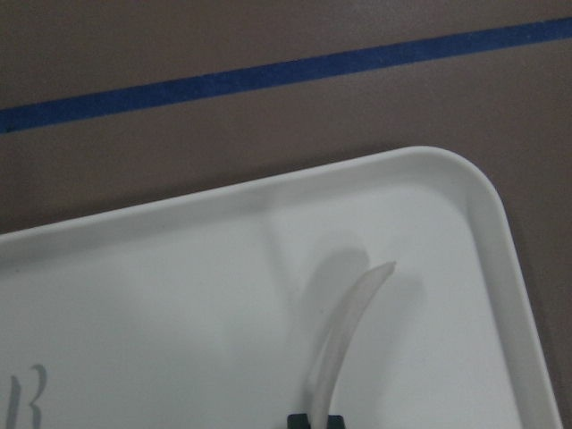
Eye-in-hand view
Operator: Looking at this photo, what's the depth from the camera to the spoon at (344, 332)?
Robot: 167 millimetres
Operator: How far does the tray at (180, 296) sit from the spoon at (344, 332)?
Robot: 67 millimetres
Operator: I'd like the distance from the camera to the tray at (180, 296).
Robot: 163 millimetres
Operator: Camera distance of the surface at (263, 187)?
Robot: 160 millimetres
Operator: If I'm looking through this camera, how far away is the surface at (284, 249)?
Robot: 169 millimetres
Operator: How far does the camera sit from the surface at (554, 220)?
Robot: 182 millimetres
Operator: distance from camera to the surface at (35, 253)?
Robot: 159 millimetres
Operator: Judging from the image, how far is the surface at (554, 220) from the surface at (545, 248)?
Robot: 13 millimetres
